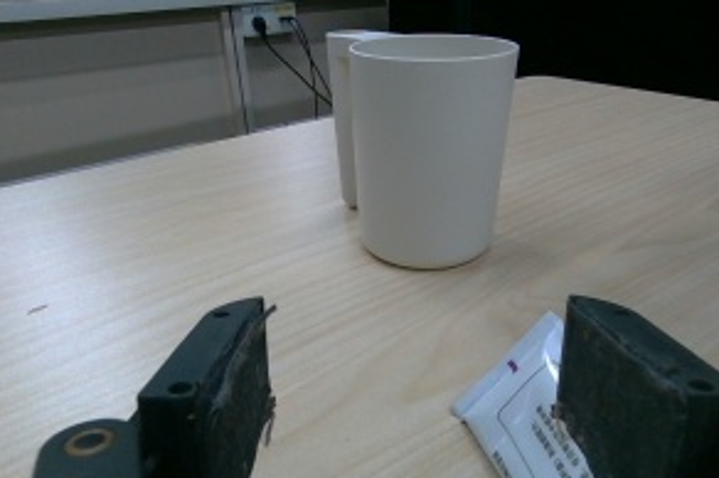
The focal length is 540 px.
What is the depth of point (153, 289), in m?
0.248
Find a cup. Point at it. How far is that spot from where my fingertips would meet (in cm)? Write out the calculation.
Where the fingertips would meet: pixel (422, 326), depth ~ 11.2 cm
Cup: pixel (432, 149), depth ~ 22.1 cm
Forward = object depth - fingertip depth = 22.1 - 11.2 = 10.9 cm
Right of the fingertips ~ 1.4 cm
Down from the fingertips ~ -6.7 cm
Straight-line distance = sqrt(forward**2 + right**2 + down**2) = sqrt(10.9**2 + 1.4**2 + (-6.7)**2) = 12.9 cm
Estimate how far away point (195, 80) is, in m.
1.242
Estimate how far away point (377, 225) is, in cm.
25.1
